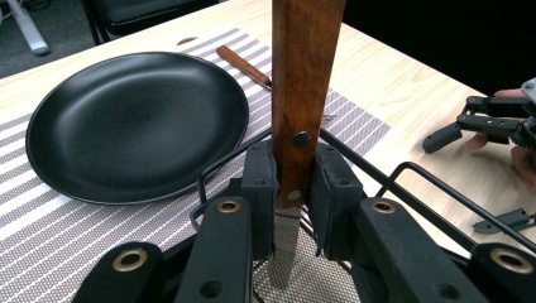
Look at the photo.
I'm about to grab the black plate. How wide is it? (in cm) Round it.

21

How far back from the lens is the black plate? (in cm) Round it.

30

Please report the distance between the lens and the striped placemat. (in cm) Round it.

23

